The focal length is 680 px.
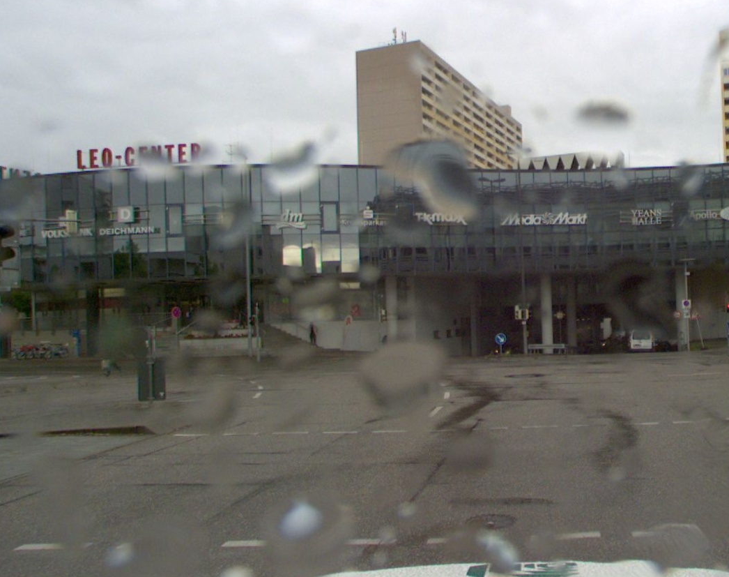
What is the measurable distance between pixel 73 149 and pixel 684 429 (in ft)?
28.0

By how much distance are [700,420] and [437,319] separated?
4499cm

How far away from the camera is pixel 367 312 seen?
5009cm

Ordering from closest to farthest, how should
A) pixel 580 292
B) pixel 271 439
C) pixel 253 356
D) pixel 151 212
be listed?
pixel 271 439
pixel 151 212
pixel 253 356
pixel 580 292

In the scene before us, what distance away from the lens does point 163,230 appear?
4633 centimetres

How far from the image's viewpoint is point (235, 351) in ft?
148

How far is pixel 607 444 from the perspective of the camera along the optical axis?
24.8 feet

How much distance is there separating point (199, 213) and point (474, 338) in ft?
83.6

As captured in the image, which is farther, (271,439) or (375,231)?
(375,231)

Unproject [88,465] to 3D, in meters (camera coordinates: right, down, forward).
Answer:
(-2.92, 1.93, 8.27)

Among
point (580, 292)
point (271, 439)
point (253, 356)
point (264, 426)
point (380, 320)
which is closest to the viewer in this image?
point (271, 439)

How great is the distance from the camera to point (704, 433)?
7.72 m

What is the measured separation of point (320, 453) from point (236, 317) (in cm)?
4464

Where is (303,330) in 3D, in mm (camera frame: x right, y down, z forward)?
(-3884, 2948, 50039)

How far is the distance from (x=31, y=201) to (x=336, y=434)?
475cm

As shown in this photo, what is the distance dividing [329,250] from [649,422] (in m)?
37.1

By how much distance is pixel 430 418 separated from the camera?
1069 cm

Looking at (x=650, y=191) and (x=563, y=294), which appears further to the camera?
(x=563, y=294)

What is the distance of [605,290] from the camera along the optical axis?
54.3 m

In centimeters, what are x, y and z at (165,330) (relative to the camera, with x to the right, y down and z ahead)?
(-1296, 287, 5039)

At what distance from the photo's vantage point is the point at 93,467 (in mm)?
8085

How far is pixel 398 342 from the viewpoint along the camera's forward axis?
48189 mm

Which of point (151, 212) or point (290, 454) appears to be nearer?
point (290, 454)
